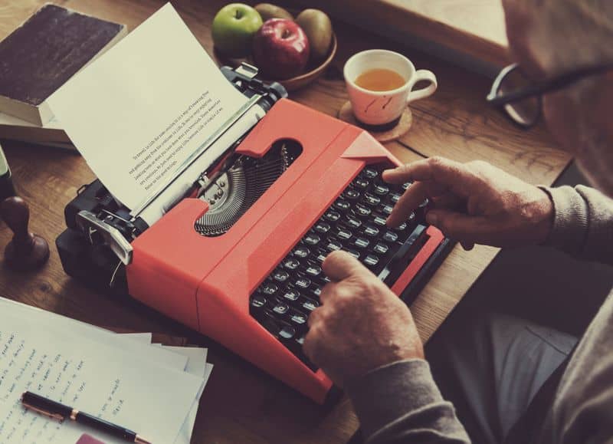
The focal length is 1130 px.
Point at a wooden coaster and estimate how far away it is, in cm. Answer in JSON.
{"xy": [379, 134], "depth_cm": 141.7}
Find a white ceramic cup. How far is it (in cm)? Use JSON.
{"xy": [385, 100], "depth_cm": 137.7}
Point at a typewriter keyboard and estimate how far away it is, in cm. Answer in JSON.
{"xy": [326, 238], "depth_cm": 125.6}
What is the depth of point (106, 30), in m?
1.430
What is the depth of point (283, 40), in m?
1.422
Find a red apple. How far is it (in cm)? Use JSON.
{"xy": [280, 49], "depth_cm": 141.7}
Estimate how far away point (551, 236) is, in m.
1.232
